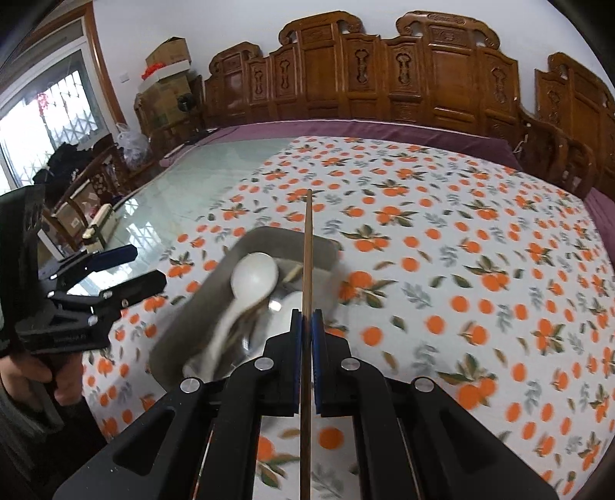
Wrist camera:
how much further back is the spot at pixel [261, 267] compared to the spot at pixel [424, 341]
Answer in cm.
About 6.6cm
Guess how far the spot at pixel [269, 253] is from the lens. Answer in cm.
About 29.9cm
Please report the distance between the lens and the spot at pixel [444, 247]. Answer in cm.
About 27.1cm
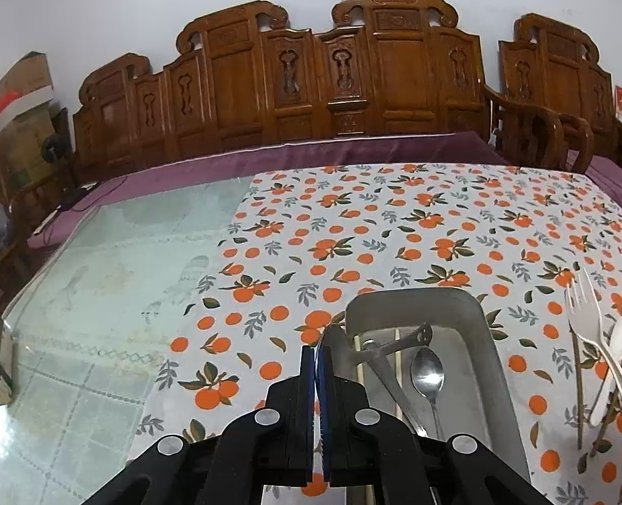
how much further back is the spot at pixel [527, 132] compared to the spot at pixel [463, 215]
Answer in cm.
About 28.7cm
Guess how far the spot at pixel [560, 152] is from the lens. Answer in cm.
About 59.7cm
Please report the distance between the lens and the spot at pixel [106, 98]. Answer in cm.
About 124.5cm
